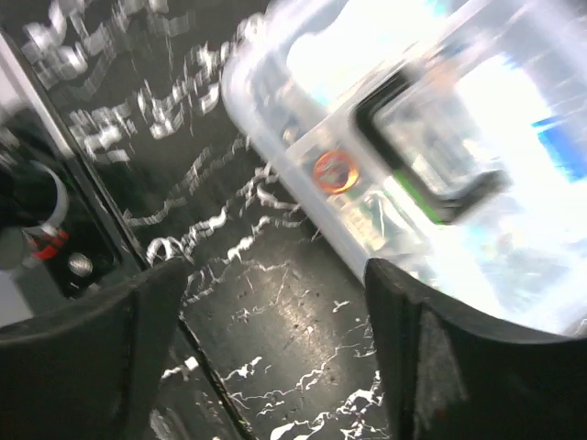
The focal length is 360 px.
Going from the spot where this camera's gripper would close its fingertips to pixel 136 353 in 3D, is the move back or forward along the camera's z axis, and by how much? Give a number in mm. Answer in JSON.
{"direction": "back", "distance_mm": 51}

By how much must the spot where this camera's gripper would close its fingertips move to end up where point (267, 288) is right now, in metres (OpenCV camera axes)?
(-0.016, 0.041, 0.172)

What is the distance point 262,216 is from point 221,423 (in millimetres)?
194

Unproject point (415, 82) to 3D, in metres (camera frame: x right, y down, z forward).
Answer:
(0.061, -0.071, 0.179)

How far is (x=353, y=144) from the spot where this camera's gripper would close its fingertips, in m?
0.078

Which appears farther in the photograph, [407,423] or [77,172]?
[77,172]

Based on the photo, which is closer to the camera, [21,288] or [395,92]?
[395,92]

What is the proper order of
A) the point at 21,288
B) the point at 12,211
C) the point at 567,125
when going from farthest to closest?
the point at 21,288 > the point at 12,211 > the point at 567,125

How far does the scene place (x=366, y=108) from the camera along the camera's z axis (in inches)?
7.23

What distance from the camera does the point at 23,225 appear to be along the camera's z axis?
0.302 metres

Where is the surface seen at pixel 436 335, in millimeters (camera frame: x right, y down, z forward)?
(31, 25, 80)

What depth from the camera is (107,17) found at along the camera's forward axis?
341 mm

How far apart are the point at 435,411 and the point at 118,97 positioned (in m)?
0.365

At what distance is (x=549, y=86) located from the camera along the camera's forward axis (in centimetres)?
16.8

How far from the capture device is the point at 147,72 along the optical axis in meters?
0.336

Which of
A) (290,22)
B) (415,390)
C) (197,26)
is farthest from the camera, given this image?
(197,26)

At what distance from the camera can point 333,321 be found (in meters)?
0.314

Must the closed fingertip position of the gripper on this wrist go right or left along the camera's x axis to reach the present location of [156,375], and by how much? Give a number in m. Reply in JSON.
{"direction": "left", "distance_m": 0.036}

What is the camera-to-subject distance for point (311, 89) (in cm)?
18.9

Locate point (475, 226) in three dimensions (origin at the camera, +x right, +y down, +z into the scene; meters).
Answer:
(0.088, 0.002, 0.174)

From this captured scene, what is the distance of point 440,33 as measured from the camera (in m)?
0.180

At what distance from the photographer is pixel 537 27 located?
6.86 inches

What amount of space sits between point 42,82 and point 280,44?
290mm

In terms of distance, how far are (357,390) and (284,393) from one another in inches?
2.52

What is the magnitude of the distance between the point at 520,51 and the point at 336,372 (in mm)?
266

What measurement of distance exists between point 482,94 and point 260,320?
243 millimetres

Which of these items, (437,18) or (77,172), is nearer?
(437,18)
